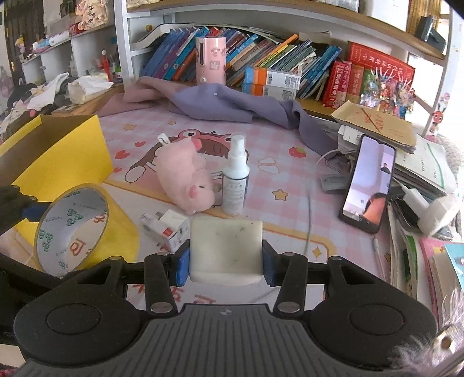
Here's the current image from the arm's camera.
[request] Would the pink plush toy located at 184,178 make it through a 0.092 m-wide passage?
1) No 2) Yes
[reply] 2
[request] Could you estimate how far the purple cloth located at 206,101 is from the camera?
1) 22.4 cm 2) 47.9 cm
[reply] 2
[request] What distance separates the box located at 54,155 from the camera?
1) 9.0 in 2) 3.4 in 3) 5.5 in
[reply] 1
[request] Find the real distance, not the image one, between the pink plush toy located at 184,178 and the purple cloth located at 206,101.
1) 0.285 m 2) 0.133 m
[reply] 1
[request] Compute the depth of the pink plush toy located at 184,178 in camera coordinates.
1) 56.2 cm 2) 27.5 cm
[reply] 2
